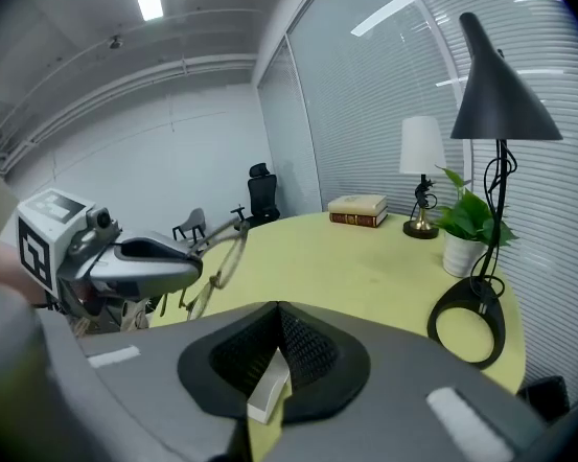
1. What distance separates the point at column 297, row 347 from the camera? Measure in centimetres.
8 centimetres.
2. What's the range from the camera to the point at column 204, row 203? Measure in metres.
2.18 metres.
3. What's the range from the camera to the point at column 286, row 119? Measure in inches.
60 inches.
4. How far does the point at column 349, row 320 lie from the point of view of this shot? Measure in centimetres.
8 centimetres.
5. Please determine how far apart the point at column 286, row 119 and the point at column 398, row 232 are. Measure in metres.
1.65 metres.
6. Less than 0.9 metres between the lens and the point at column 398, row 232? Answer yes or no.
Yes.
